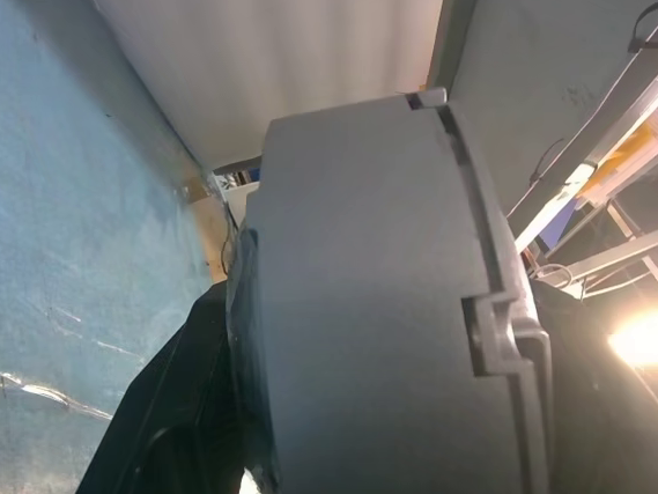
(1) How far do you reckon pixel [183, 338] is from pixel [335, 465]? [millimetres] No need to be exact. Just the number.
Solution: 32
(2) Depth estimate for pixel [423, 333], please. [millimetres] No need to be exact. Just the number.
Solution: 61
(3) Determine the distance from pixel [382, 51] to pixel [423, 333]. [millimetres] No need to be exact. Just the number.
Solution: 761
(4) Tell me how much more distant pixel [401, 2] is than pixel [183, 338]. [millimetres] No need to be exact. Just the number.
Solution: 582
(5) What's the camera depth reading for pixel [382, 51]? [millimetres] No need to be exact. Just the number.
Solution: 742
